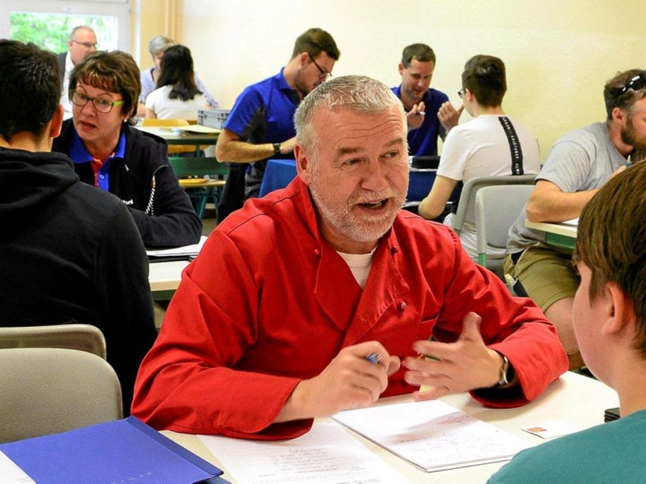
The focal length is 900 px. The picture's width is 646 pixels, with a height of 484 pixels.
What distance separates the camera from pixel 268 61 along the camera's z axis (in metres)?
8.67

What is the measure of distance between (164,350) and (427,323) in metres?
0.57

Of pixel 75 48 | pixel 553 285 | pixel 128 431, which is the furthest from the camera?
pixel 75 48

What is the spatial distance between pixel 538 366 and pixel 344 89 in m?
0.69

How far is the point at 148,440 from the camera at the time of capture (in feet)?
4.72

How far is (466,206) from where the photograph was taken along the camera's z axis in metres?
4.09

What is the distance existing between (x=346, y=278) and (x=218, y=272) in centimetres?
26

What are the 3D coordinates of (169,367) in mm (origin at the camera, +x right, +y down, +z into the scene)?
(-276, 225, 1622)

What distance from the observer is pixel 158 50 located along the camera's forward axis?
8832 mm

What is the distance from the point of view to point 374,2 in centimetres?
679

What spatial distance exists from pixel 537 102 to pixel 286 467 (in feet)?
14.2

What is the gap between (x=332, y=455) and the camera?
1459mm

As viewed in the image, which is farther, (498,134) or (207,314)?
(498,134)

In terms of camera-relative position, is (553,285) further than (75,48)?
No

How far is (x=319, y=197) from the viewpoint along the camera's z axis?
1883 mm

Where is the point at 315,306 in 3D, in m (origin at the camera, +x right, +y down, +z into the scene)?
(-0.01, 0.13, 1.80)

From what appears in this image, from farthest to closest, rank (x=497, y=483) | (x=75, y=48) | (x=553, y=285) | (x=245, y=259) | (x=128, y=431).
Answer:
(x=75, y=48) → (x=553, y=285) → (x=245, y=259) → (x=128, y=431) → (x=497, y=483)

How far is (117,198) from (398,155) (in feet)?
2.42

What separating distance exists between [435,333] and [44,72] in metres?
1.15

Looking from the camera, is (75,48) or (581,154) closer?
(581,154)

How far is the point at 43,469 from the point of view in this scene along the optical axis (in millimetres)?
1314

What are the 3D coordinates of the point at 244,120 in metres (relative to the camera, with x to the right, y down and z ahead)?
(-0.45, -0.70, 5.19)

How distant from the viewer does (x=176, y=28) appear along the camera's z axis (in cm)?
1113
